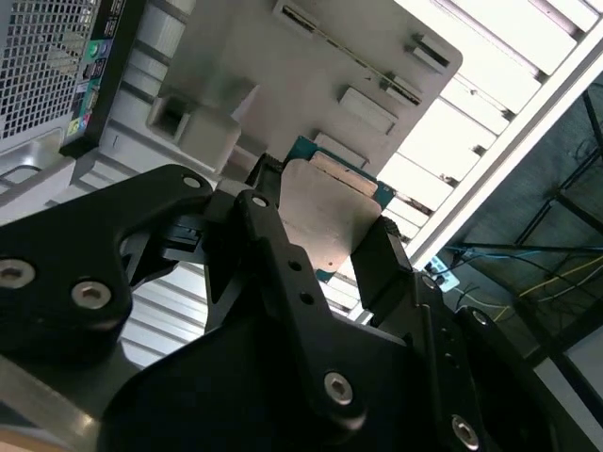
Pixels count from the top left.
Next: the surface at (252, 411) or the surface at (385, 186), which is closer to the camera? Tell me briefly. The surface at (252, 411).
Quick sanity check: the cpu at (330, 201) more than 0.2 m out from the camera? no
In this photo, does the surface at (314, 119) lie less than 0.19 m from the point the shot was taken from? no
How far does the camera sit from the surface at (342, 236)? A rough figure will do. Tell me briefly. Maybe 0.16 m.
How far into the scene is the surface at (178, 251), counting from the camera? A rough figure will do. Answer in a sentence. Its depth is about 0.11 m.
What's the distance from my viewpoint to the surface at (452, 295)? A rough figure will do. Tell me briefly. 1.46 m, roughly.
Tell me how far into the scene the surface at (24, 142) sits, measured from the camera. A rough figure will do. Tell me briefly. Approximately 0.26 m.
